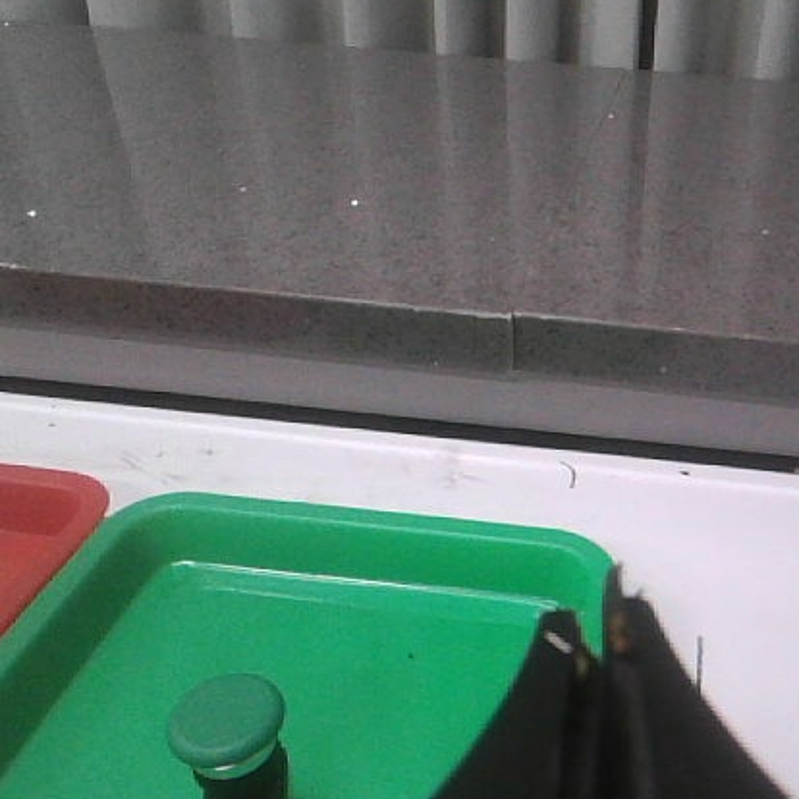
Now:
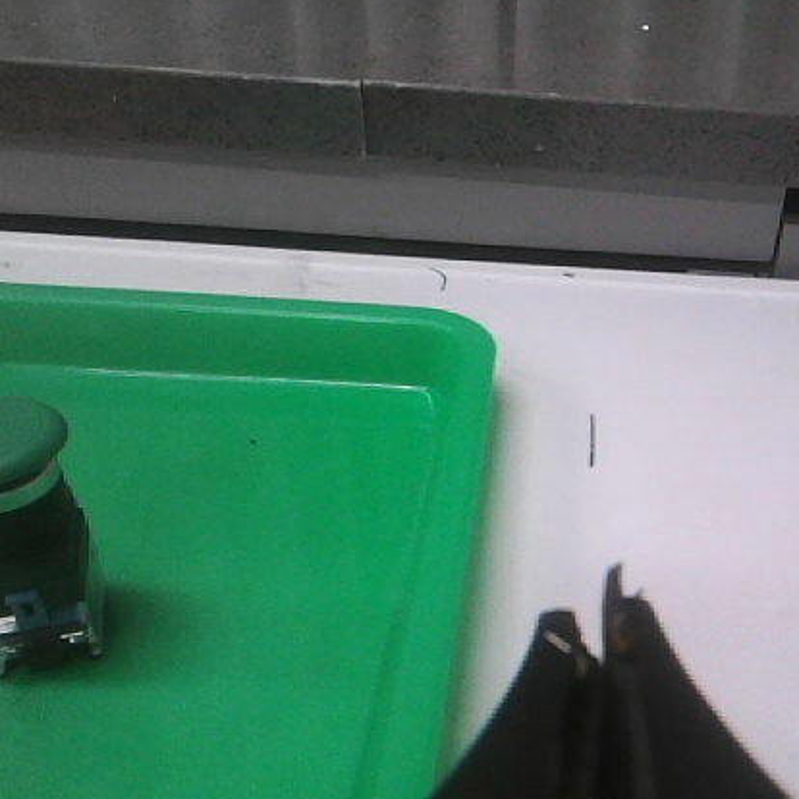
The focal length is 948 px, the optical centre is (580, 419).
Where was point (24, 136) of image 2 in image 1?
[230, 343]
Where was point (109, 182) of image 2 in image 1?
[295, 378]
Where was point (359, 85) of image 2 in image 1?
[511, 317]
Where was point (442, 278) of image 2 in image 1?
[572, 474]
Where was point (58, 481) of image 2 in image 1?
[275, 745]
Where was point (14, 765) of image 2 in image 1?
out of view
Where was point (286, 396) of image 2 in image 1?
[437, 605]
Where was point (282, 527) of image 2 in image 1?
[434, 748]
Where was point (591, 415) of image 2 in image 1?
[699, 637]
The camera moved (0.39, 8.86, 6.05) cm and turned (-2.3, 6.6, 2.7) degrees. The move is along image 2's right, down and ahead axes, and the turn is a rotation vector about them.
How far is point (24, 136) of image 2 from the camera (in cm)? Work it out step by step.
Match in image 1: (230, 343)
Lens distortion: small
With the camera's turn undone = (230, 343) rotated by (2.3, -6.6, -2.7) degrees = (94, 320)
Shift in y = 320 - 136 = 184 px
Pixels from centre = 320 - 419 = -99 px
Depth = (focal length * move down - pixels from centre * move ahead) / shift = (948 * 8.86 - (-99) * 6.05) / 184 = (8399.28 - (-598.95)) / 184 = 8998.23 / 184 = 48.9 cm
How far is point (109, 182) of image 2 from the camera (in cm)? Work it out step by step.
Match in image 1: (295, 378)
Lens distortion: small
With the camera's turn undone = (295, 378) rotated by (2.3, -6.6, -2.7) degrees = (168, 354)
Shift in y = 354 - 182 = 172 px
Pixels from centre = 354 - 419 = -65 px
Depth = (focal length * move down - pixels from centre * move ahead) / shift = (948 * 8.86 - (-65) * 6.05) / 172 = (8399.28 - (-393.25)) / 172 = 8792.53 / 172 = 51.1 cm
